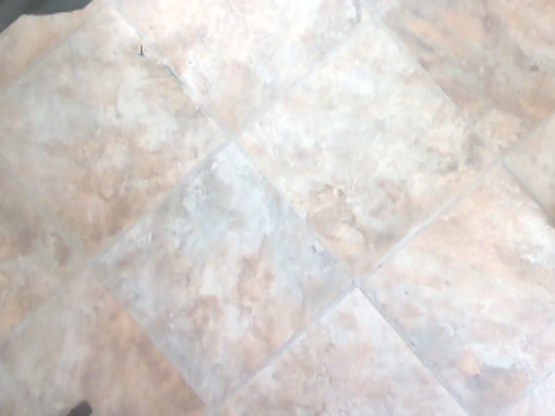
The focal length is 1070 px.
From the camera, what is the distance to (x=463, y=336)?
1097 mm

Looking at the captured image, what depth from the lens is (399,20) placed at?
42.36 inches

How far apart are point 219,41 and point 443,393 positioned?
0.424 m

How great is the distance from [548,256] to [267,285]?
0.945 feet

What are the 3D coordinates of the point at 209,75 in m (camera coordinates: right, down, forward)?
(-0.069, -0.134, 1.090)

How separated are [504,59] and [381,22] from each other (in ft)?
0.428

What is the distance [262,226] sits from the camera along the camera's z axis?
1098mm

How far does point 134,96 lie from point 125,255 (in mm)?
161

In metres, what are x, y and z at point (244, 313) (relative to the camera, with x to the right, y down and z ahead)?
(-0.033, 0.107, 1.106)

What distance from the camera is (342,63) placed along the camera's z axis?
3.549 feet

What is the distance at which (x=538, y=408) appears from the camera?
1099mm

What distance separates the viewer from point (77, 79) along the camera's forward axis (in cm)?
110.1

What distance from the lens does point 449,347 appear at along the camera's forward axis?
1.098 metres

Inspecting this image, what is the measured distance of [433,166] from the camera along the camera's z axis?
1085 mm

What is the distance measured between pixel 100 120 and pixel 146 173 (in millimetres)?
71

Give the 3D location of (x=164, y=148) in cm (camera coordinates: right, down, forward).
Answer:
(-11.4, -6.1, 109.8)

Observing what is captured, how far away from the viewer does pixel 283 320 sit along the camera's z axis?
1104 mm

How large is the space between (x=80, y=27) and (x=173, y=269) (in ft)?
0.860
